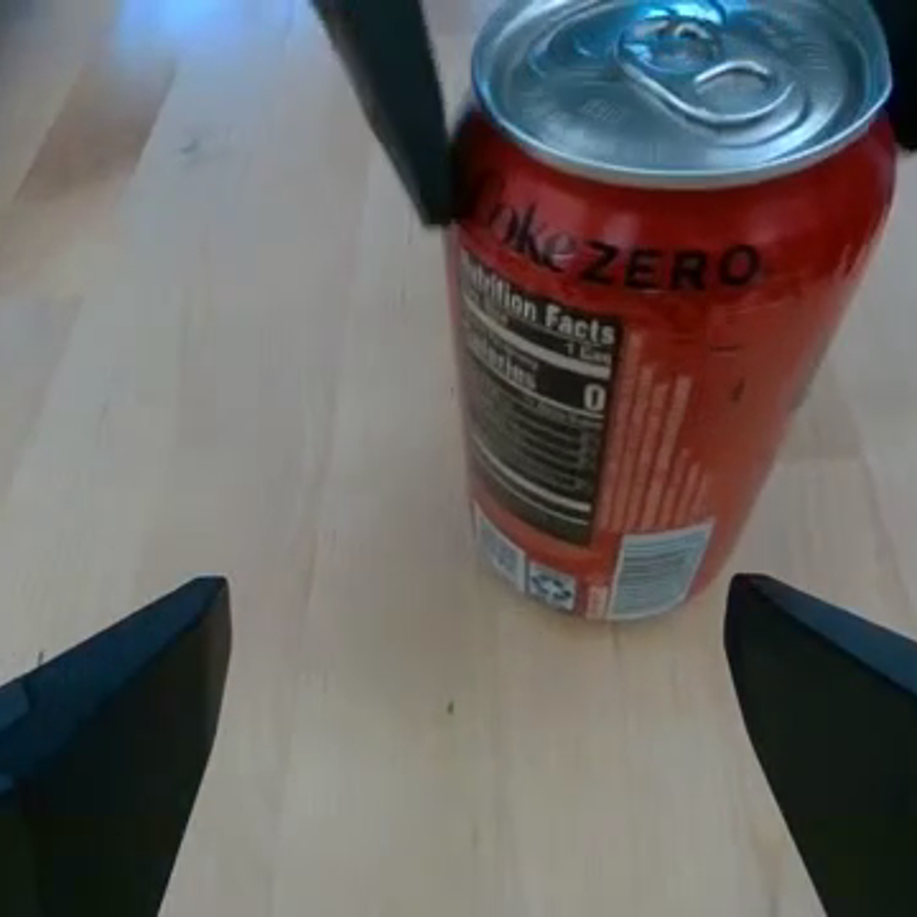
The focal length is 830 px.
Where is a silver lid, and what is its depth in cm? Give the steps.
Pixel: (666, 92)
Edges: (477, 94), (887, 94)
Apparent span = 887 - 477 = 410 px
Real span: about 5.2 cm
Depth = focal length * real span / apparent span = 830 * 5.2 / 410 = 10.5 cm
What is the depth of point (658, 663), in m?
0.188
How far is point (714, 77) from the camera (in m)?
0.108
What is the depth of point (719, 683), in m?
0.184
